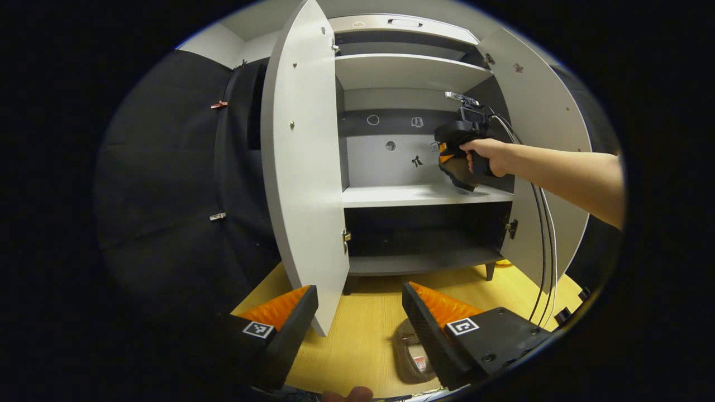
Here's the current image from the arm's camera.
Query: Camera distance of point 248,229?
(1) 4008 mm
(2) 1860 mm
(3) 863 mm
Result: 3
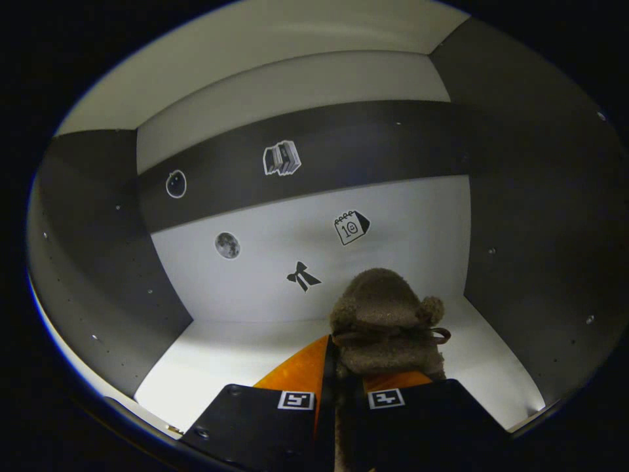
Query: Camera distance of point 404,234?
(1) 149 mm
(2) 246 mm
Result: 2
